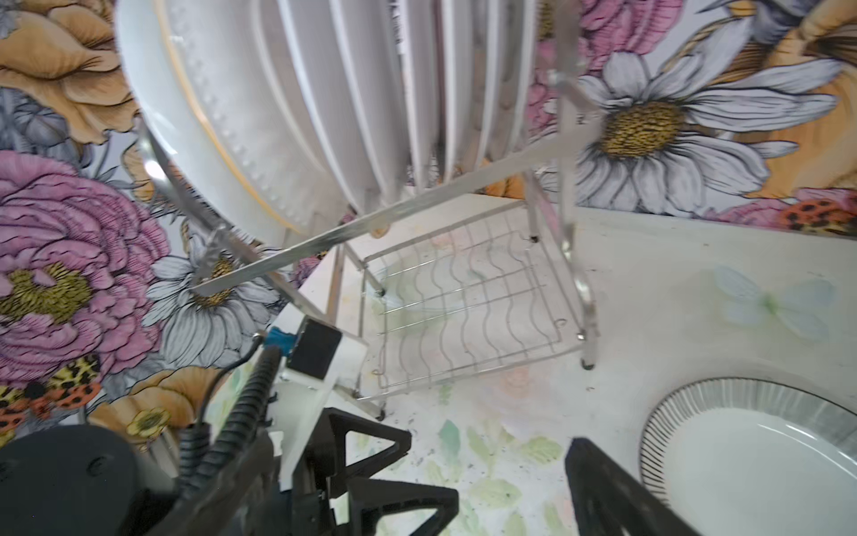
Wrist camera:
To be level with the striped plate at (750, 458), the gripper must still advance 13.7 cm.
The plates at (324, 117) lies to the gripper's left.
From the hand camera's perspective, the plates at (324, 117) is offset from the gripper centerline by 8.9 cm up.
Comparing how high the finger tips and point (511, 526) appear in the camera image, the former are higher.
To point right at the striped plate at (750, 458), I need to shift 33.4 cm to the right and 19.8 cm down.
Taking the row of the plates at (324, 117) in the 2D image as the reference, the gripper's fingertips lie below it.
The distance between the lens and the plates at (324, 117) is 17.6 cm.
